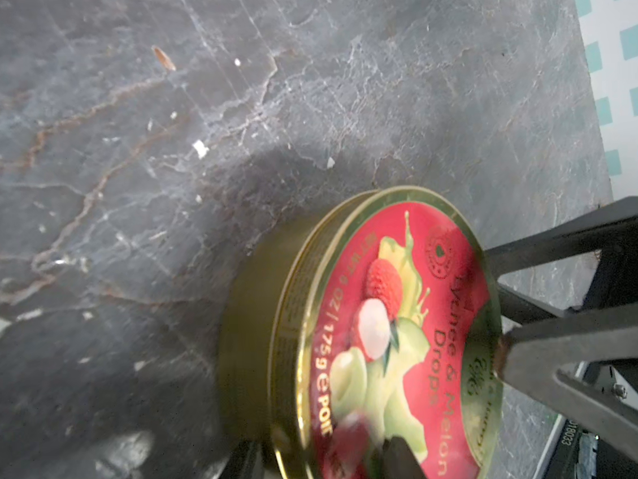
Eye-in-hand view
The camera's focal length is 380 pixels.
real distance pixel (431, 59) to pixel (73, 129): 176 millimeters
real distance pixel (336, 371) to pixel (379, 267): 28 millimeters
real distance pixel (463, 324) to pixel (591, 155): 368 millimeters
depth difference (pixel (591, 155) farther than pixel (336, 371)): 303 millimeters
depth of pixel (73, 129): 93 millimeters
less depth (pixel (463, 324) vs pixel (379, 267)): Pixel (379, 267)
